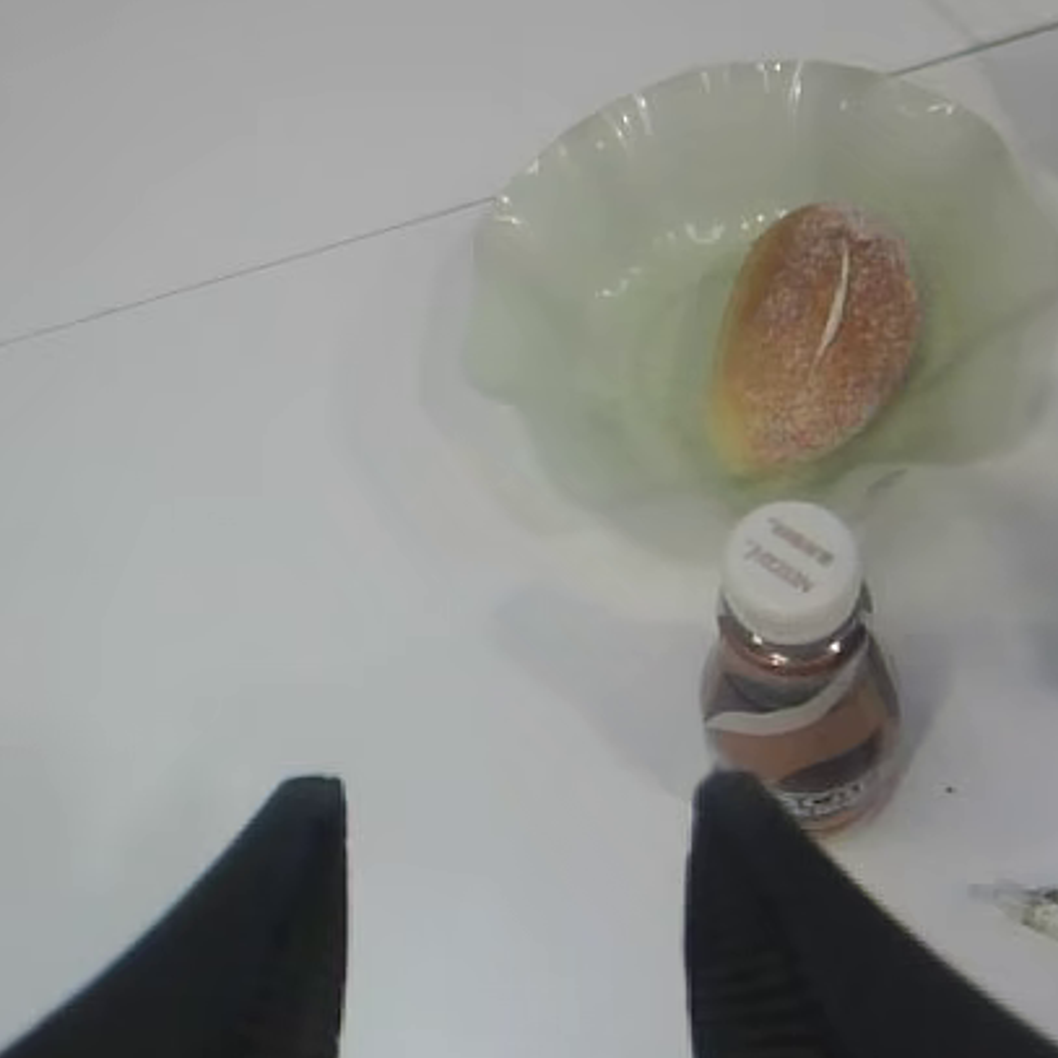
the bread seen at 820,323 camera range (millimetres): 446
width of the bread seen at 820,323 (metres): 0.067
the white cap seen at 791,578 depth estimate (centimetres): 29.5
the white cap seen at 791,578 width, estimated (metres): 0.031
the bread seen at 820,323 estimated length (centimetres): 9.8
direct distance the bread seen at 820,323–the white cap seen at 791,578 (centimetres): 17.8
